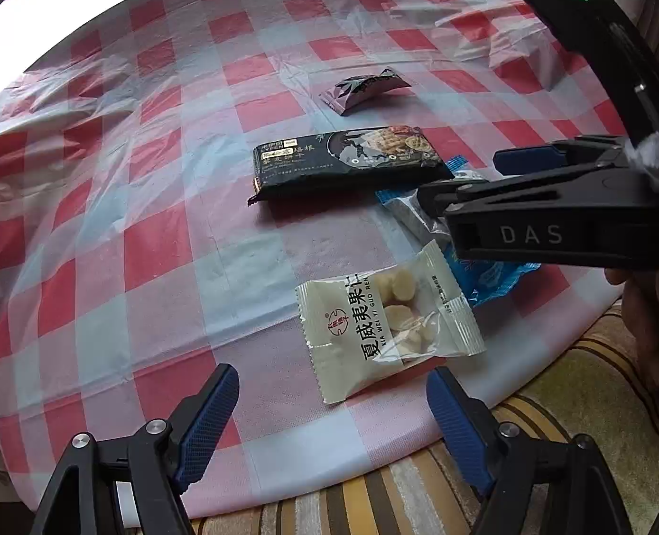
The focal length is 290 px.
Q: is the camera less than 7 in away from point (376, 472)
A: yes
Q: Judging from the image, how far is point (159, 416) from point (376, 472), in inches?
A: It comes to 4.7 in.
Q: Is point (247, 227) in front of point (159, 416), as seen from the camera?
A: no
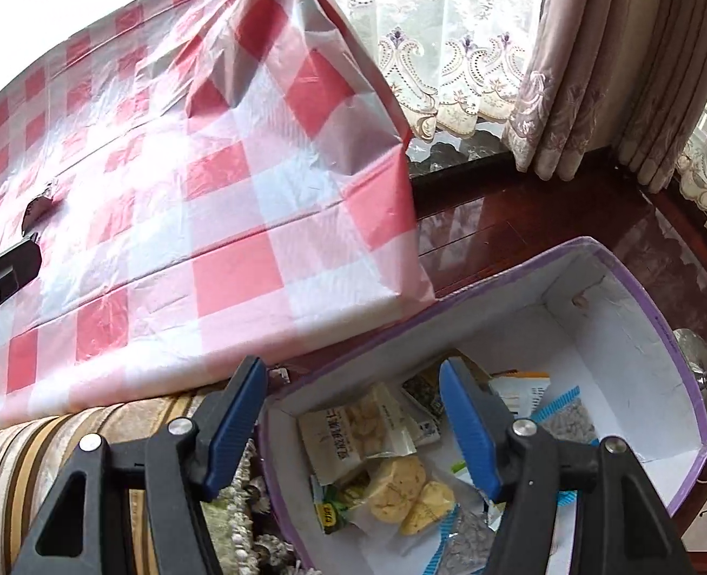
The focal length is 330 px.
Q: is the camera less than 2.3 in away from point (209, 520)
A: no
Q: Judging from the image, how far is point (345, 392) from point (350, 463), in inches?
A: It comes to 2.4 in.
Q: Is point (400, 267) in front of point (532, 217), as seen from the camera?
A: yes
